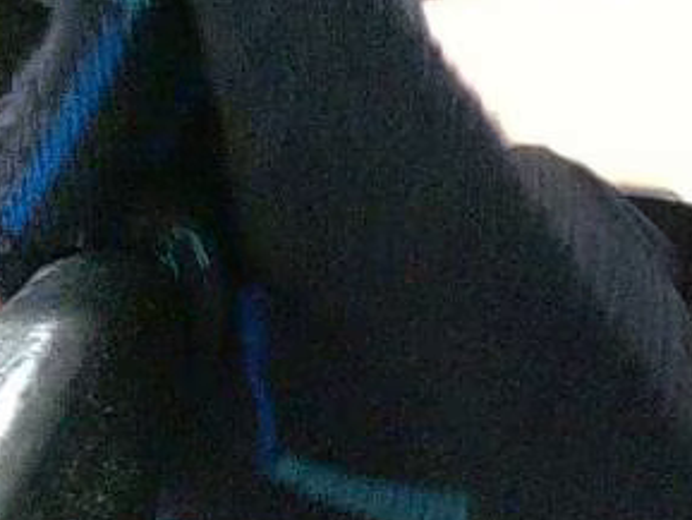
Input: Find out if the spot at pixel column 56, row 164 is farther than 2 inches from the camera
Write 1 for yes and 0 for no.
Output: 1
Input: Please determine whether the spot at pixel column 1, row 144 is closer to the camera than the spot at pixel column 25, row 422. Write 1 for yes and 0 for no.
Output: 0
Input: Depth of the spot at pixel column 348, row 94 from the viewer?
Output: 3.3 inches
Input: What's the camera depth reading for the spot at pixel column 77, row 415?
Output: 2.7 inches
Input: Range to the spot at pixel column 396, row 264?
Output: 3.4 inches
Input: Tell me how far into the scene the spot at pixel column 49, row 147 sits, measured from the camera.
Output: 3.3 inches
